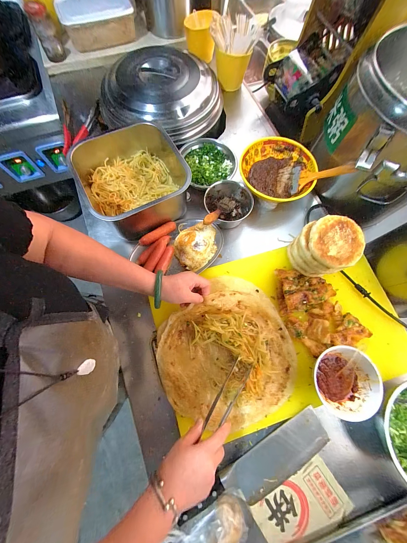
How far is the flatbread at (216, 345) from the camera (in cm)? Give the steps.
Edges: (231, 276), (232, 430)
Real size ≈ 32.4 cm
Size in pixels = √((232 − 231)² + (430 − 276)²) = 154 px
Focal length ≈ 210 px
Depth = focal length × real size / size in pixels = 210 × 32.4 / 154 = 44.2 cm
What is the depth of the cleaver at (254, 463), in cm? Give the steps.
Edges: (179, 525), (317, 416)
Real size ≈ 33.7 cm
Size in pixels = √((317 − 179)² + (525 − 416)²) = 176 px
Depth = focal length × real size / size in pixels = 210 × 33.7 / 176 = 40.2 cm
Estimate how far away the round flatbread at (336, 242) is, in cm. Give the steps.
Edges: (308, 242), (365, 242)
Real size ≈ 11.7 cm
Size in pixels = 365 − 308 = 57 px
Depth = focal length × real size / size in pixels = 210 × 11.7 / 57 = 43.1 cm
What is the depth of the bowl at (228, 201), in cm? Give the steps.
Edges: (203, 203), (254, 203)
Real size ≈ 13.3 cm
Size in pixels = 254 − 203 = 51 px
Depth = focal length × real size / size in pixels = 210 × 13.3 / 51 = 54.8 cm
